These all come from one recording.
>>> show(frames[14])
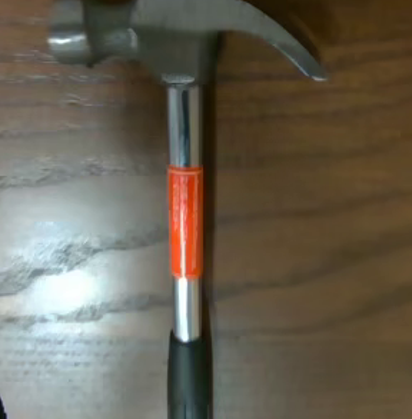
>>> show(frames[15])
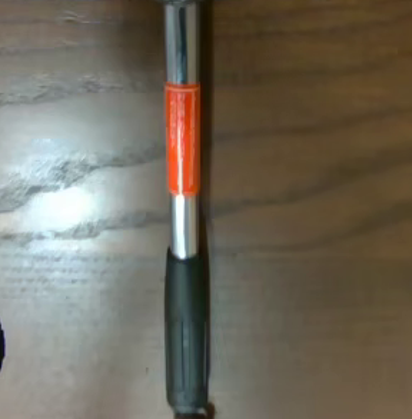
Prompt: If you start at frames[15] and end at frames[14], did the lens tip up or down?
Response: up

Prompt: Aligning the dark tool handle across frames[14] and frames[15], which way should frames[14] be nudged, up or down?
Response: up

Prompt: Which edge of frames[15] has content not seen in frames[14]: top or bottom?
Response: bottom

